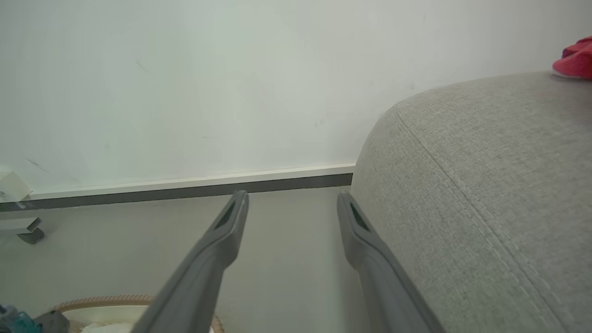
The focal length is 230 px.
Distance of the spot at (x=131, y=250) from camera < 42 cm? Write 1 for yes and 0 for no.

0

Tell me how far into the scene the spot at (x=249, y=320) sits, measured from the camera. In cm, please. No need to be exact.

40 cm

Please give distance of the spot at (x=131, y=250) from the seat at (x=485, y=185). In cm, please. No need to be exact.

70 cm

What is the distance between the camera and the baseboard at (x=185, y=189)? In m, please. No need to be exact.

0.67 m

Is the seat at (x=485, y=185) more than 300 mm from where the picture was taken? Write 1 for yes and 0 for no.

0

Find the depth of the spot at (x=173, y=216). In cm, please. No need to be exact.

64 cm

